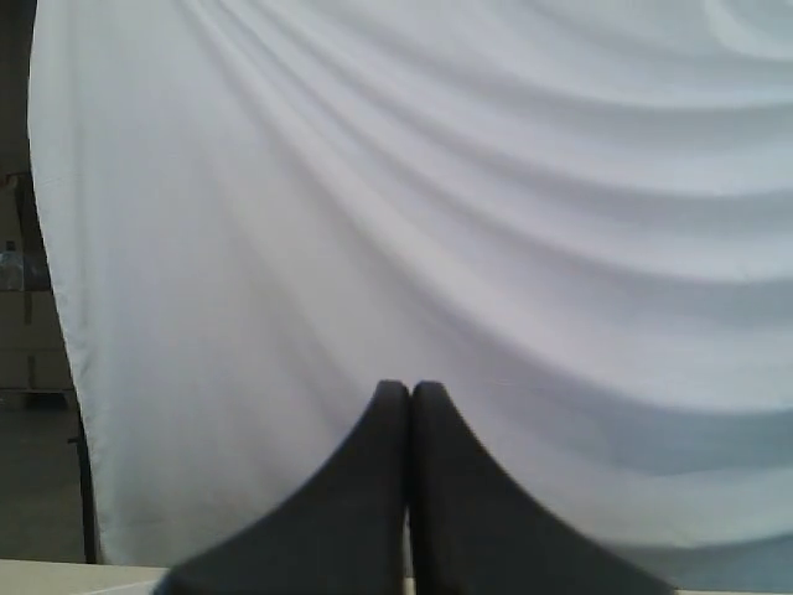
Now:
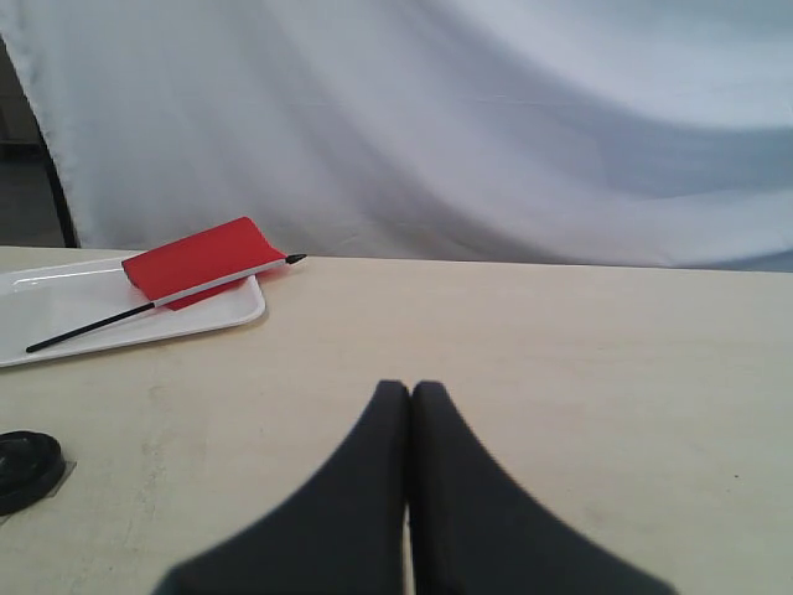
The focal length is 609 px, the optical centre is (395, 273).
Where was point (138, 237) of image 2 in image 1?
[157, 513]
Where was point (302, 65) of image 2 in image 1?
[324, 358]
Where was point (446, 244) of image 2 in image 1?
hidden
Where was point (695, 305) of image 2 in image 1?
out of view
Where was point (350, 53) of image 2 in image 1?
[366, 349]
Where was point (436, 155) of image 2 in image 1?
hidden
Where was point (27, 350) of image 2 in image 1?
out of view
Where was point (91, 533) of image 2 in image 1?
out of view
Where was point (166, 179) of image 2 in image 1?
[191, 459]
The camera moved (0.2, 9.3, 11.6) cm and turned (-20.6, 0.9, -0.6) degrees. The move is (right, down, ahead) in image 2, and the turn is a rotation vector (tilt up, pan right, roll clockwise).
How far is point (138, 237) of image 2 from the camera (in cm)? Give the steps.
Same point in image 1: (157, 513)
Lens distortion: small
With the camera's turn undone = (157, 513) rotated by (20.6, -0.9, 0.6) degrees = (162, 281)
Disparity in y = 281 − 237 = 44 px
Pixels from centre = 281 − 273 = 8 px
Depth = (focal length × move down − pixels from centre × move ahead) ÷ disparity = (609 × 9.3 − 8 × 11.6) ÷ 44 = (5663.7 − 92.8) ÷ 44 = 5570.9 ÷ 44 = 126.6 cm
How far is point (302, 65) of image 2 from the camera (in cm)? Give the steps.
Same point in image 1: (324, 358)
Lens distortion: small
With the camera's turn undone = (324, 358) rotated by (20.6, -0.9, 0.6) degrees = (313, 135)
Disparity in y = 135 − 65 = 70 px
Pixels from centre = 135 − 273 = -138 px
Depth = (focal length × move down − pixels from centre × move ahead) ÷ disparity = (609 × 9.3 − (-138) × 11.6) ÷ 70 = (5663.7 − (-1600.8)) ÷ 70 = 7264.5 ÷ 70 = 103.8 cm
